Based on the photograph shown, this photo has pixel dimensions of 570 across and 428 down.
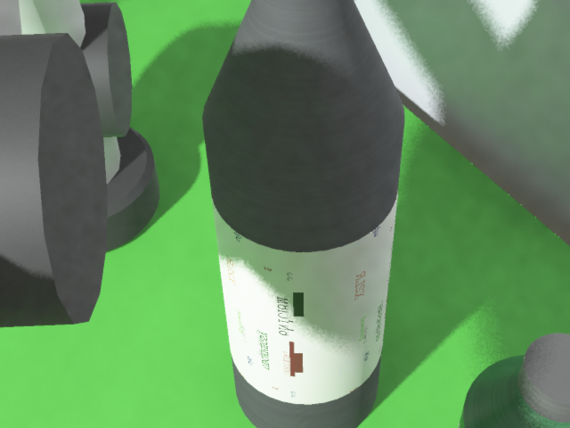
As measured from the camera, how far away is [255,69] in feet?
0.957

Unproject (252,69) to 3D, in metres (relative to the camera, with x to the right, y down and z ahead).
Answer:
(-0.011, -0.048, 0.292)

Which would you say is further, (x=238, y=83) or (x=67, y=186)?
(x=238, y=83)

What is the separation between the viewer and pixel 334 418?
424mm

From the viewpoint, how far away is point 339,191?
0.307 meters

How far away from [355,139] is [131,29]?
42.7 cm

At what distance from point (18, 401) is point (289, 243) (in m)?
0.214

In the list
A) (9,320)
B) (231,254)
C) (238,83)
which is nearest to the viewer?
(9,320)

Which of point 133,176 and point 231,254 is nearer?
point 231,254

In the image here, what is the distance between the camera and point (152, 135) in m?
0.599

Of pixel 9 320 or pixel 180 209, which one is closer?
pixel 9 320

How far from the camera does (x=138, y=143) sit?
1.780ft

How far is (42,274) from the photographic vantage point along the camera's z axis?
191mm

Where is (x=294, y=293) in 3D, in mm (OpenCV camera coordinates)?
(4, 32, 347)

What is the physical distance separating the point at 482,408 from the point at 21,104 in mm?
225

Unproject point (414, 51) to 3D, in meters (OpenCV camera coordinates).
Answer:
(0.091, -0.114, 0.610)

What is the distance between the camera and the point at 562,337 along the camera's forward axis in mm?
324

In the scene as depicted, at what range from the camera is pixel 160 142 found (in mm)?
594

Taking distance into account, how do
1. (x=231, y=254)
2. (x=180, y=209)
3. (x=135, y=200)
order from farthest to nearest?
1. (x=180, y=209)
2. (x=135, y=200)
3. (x=231, y=254)

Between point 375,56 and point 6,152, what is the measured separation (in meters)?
0.156

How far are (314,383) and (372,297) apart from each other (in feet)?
0.180

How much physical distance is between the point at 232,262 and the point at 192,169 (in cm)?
22.8

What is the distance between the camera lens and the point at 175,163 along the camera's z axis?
1.902 feet
